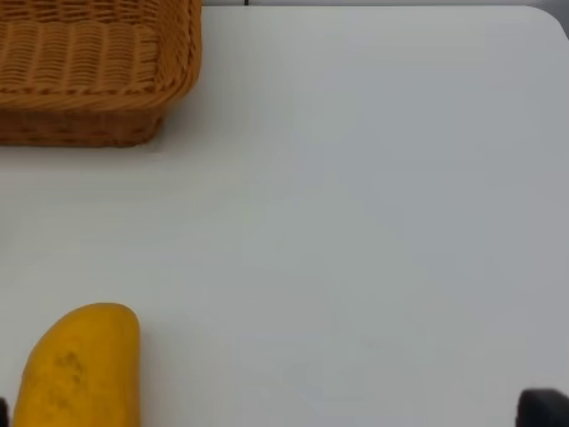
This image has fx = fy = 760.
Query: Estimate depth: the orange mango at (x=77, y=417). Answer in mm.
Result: 342 mm
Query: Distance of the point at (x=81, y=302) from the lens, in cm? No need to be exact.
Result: 45 cm
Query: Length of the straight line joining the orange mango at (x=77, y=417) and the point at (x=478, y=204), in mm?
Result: 303 mm
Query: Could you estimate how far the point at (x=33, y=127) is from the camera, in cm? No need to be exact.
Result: 50 cm
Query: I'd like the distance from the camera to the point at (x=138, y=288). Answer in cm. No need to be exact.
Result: 46 cm
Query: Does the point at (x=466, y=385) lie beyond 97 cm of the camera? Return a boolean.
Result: False
